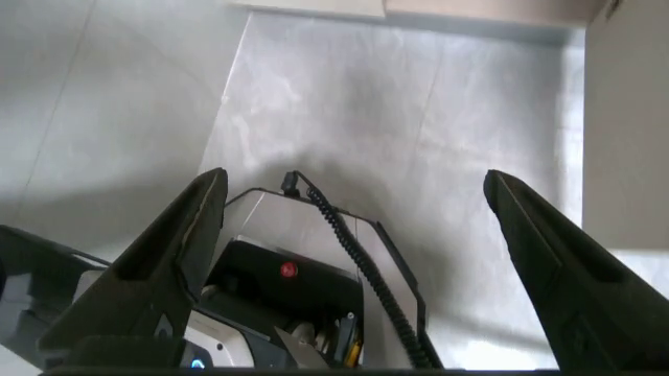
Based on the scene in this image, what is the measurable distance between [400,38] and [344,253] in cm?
58.0

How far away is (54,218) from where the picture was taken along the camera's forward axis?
67.5 centimetres

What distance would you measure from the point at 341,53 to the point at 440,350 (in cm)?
74.1

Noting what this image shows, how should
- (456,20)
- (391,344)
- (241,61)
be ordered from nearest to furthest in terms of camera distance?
1. (391,344)
2. (456,20)
3. (241,61)

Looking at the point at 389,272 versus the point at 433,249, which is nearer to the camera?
the point at 389,272

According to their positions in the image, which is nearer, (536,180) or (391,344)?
(391,344)

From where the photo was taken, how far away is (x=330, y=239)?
55.8cm

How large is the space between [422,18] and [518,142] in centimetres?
33.4

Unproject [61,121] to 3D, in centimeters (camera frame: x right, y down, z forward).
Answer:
(-50.9, -12.2, 63.7)

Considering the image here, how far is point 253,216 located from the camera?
0.62 metres

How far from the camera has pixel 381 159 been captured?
818 millimetres

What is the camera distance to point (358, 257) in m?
0.53

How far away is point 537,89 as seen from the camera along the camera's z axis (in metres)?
0.73

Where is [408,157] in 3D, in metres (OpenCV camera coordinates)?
(0.176, -0.069, 0.799)

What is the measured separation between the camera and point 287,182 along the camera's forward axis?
644 mm

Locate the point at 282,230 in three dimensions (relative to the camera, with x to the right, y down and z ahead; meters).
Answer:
(-0.087, 0.075, 0.594)

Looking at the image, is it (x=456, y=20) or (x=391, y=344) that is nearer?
(x=391, y=344)

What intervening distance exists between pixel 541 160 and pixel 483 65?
0.818ft

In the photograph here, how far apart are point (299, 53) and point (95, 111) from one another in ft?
1.64

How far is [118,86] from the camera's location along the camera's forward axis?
0.71m

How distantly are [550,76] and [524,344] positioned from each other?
0.56 meters

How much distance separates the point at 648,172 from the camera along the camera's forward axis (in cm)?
37.1

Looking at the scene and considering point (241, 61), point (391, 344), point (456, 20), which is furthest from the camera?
point (241, 61)
